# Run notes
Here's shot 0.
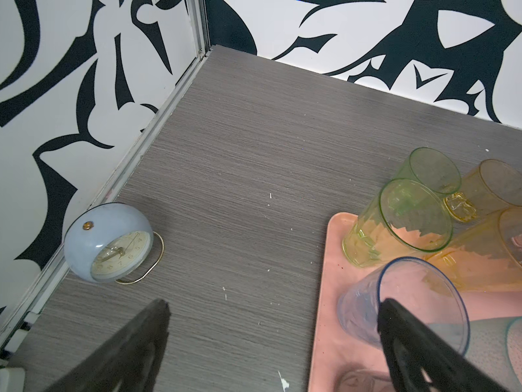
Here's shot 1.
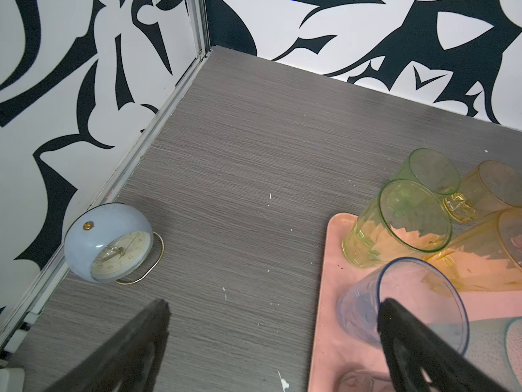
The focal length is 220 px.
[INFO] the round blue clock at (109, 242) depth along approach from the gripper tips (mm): 135
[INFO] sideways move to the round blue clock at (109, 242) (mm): 178 to the left
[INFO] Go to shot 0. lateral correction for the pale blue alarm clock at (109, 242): left
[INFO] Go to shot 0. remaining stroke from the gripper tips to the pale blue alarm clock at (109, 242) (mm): 135
